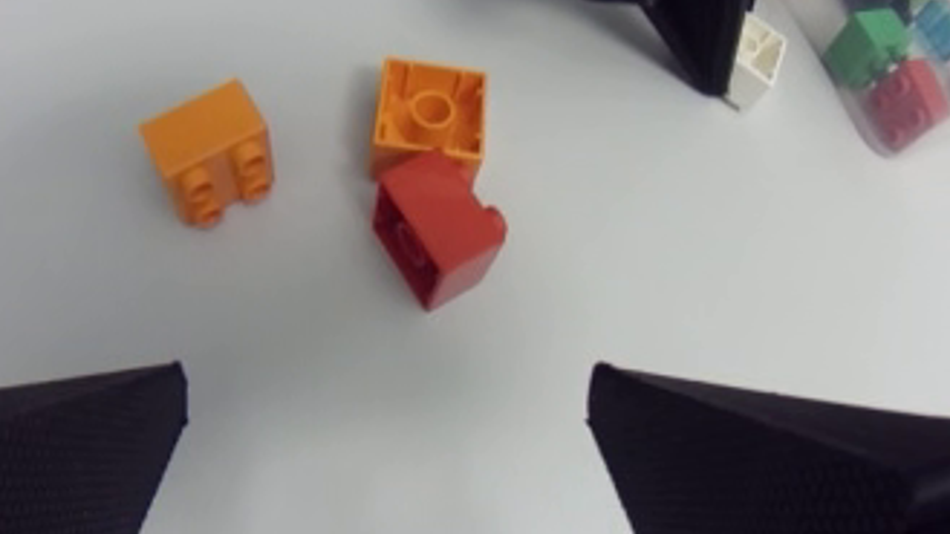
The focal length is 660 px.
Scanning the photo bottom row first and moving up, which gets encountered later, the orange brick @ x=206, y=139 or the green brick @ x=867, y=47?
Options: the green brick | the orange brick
the green brick
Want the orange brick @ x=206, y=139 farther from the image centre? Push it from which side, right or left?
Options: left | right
right
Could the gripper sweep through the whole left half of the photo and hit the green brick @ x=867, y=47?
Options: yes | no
no
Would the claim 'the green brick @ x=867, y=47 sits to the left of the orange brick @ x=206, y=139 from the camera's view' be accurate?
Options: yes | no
no
